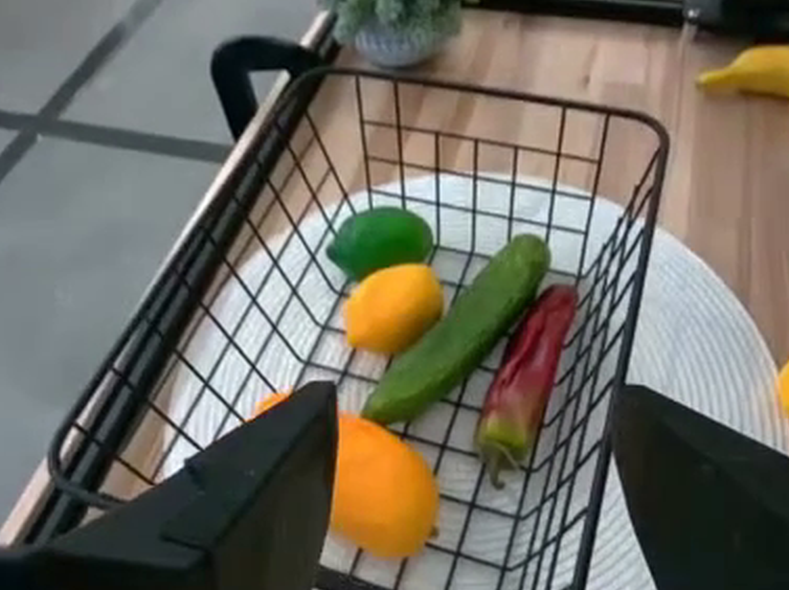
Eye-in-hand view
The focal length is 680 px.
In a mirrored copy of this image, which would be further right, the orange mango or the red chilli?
the orange mango
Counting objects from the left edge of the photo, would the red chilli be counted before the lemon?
no
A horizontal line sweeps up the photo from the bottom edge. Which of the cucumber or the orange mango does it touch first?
the orange mango
